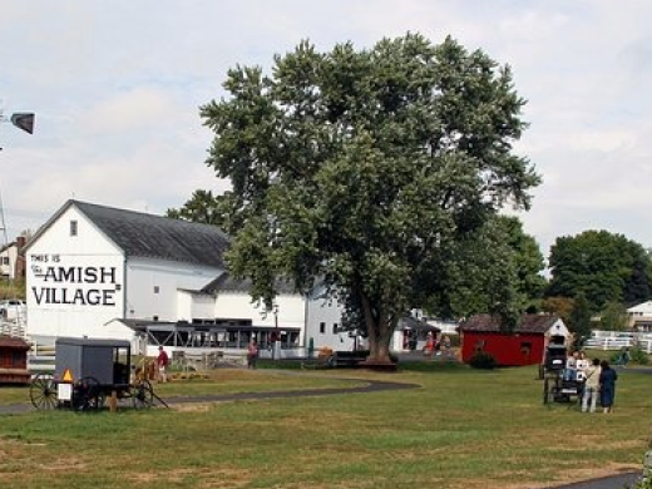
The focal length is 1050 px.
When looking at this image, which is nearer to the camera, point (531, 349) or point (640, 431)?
point (640, 431)

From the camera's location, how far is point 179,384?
42146mm

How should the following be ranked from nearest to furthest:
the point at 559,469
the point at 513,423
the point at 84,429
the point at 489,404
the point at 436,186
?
the point at 559,469
the point at 84,429
the point at 513,423
the point at 489,404
the point at 436,186

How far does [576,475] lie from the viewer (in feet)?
52.9

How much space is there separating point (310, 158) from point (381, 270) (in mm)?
7889

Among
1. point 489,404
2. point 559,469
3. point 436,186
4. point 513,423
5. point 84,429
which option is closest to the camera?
point 559,469

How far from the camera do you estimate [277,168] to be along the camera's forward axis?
5705 centimetres

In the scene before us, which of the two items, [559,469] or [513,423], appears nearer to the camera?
[559,469]

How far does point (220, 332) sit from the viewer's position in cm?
7058

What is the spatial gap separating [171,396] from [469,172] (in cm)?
2465

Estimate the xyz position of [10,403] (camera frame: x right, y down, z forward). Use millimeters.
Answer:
(-9101, 4578, 30154)

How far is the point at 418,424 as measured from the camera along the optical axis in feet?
84.0

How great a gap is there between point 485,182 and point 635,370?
16.4 metres

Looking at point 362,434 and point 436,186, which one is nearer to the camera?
point 362,434

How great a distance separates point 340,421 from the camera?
25910 mm

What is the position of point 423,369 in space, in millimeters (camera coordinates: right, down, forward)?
(5804, 7450, 62575)

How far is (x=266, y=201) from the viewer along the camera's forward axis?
5514 cm

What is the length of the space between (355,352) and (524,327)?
16.9 meters

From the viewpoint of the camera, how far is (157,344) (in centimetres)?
6786

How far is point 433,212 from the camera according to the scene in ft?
172

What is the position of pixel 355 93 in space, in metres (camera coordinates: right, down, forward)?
(1.56, -7.99, 55.36)

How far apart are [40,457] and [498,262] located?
143ft

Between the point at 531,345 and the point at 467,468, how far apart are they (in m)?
59.0
